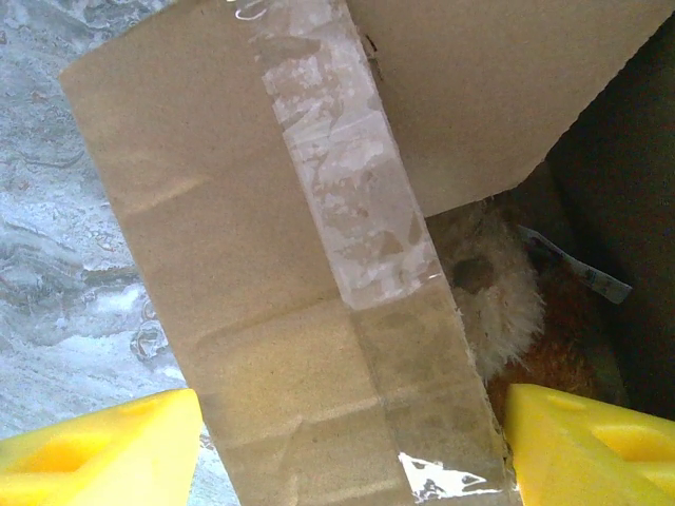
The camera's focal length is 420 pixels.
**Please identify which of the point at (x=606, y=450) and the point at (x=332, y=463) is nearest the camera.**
point at (x=606, y=450)

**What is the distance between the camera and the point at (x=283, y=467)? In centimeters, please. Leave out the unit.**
8.6

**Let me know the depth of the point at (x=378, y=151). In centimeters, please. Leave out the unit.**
7.5

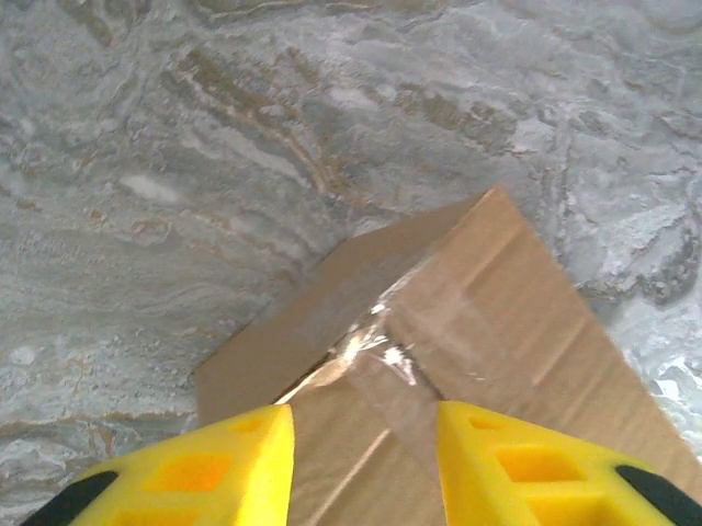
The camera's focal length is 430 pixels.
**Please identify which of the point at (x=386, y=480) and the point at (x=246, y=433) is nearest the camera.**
point at (x=246, y=433)

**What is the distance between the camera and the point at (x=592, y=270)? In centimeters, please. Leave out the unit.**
40.4

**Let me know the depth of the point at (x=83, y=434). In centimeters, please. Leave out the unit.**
23.8

